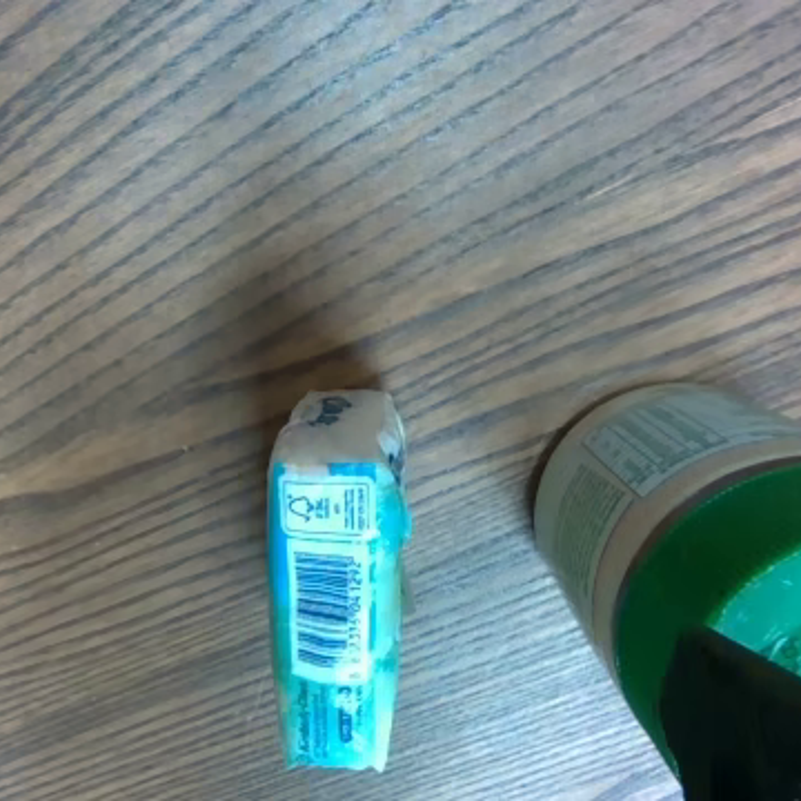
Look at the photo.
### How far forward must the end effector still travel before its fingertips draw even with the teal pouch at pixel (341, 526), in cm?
About 4.4 cm.

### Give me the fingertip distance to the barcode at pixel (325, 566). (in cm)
About 4.7 cm.

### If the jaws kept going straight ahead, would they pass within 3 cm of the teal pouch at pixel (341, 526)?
Yep.

